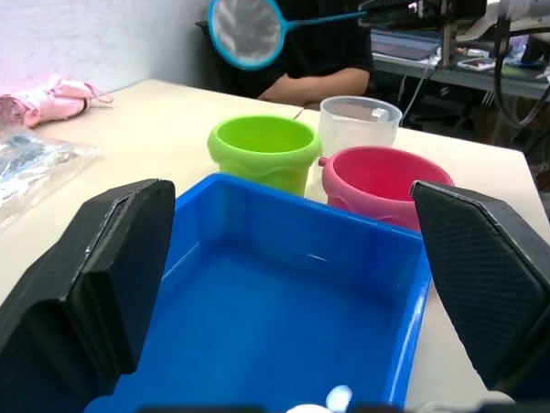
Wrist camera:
At what distance from the camera does pixel (237, 396) appear?
A. 22 centimetres
B. 36 centimetres
A. 22 centimetres

At what distance from the camera does pixel (69, 90) appear?
A. 61 centimetres
B. 169 centimetres
C. 102 centimetres
A. 61 centimetres

At what distance from the camera does pixel (246, 388) appear?
A. 22 centimetres
B. 5 centimetres
C. 2 centimetres
D. 11 centimetres
A. 22 centimetres

At what distance from the camera does pixel (453, 205) appear?
A. 17 centimetres
B. 8 centimetres
B. 8 centimetres

At what distance from the camera does pixel (23, 112) appear?
A. 54 centimetres
B. 98 centimetres
A. 54 centimetres

At what distance from the camera does pixel (2, 70) appear?
A. 219 centimetres
B. 54 centimetres
C. 444 centimetres
D. 108 centimetres
B. 54 centimetres

